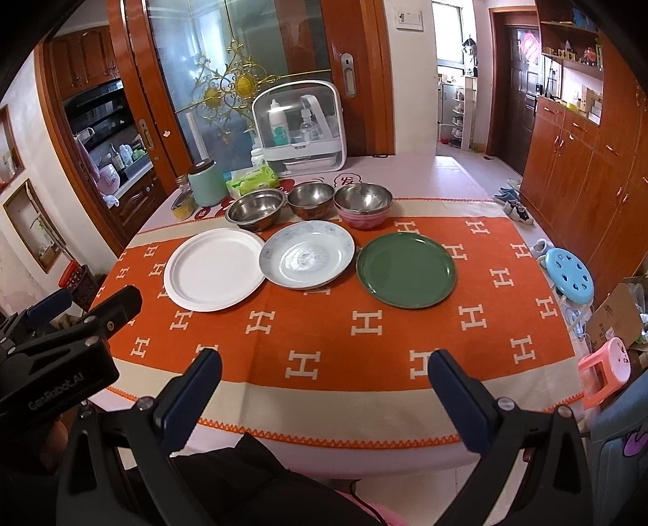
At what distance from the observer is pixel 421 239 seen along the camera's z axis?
44.8 centimetres

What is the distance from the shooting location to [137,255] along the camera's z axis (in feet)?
1.957

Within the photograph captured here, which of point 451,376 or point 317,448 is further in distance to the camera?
point 317,448

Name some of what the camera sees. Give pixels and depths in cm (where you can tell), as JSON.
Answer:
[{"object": "blue stool", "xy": [569, 275]}, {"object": "pale blue patterned plate", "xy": [307, 254], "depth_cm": 47.8}, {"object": "green plate", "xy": [406, 269], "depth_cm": 41.6}, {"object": "wide steel bowl", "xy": [256, 209], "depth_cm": 59.8}, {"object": "white plate", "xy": [214, 269], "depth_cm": 47.4}, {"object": "pink stool", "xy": [606, 366]}]

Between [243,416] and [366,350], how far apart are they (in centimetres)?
19.9

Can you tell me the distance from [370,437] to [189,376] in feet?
0.845

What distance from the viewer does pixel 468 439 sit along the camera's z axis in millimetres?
68

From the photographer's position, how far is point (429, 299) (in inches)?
14.44

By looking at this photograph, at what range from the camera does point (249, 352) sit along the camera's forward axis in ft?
1.177

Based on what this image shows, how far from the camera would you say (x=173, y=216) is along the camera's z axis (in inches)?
28.06

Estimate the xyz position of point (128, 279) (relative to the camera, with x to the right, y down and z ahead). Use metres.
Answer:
(-0.548, 0.002, 0.530)

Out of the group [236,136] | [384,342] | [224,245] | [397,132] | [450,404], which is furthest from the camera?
[236,136]

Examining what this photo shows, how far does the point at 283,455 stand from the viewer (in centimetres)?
25.3

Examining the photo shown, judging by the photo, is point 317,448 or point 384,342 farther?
point 384,342

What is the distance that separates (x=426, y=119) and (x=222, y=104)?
0.724 meters

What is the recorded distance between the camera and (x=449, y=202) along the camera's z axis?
1.791ft

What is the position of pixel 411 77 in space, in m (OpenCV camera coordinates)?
(0.277, -0.643, 0.559)

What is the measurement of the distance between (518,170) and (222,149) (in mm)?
3059
